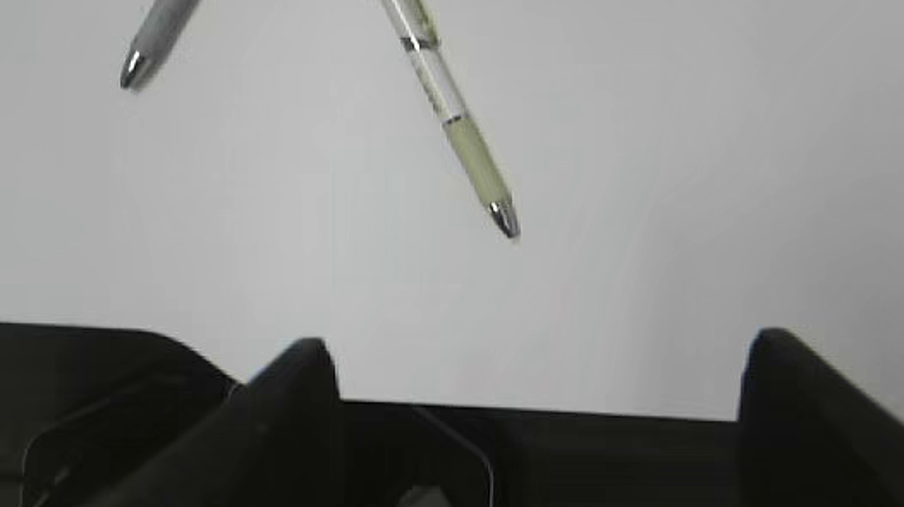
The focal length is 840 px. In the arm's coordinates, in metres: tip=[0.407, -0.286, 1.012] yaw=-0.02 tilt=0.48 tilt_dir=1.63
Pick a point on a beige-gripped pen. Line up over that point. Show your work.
Beige-gripped pen: at (437, 79)
Where the gripper would land: (558, 314)
Offset right in the image: about -0.049 m
Offset up in the image: about 0.096 m
Image right, in the arm's axes = (cos(yaw), sin(yaw)) = (cos(-0.02), sin(-0.02)) = (1.000, -0.020)
Image up, in the arm's axes = (-sin(yaw), cos(yaw)) = (0.020, 1.000)
Move = offset right * image right + offset up * image up = -0.049 * (1.000, -0.020) + 0.096 * (0.020, 1.000) = (-0.047, 0.097) m
Goal = tip + move = (0.407, -0.286) + (-0.047, 0.097) = (0.360, -0.189) m
Distance to move = sqrt((-0.047)^2 + 0.097^2) = 0.108 m
Lined up before moving (within 0.02 m)? 0.108 >= 0.02, so no
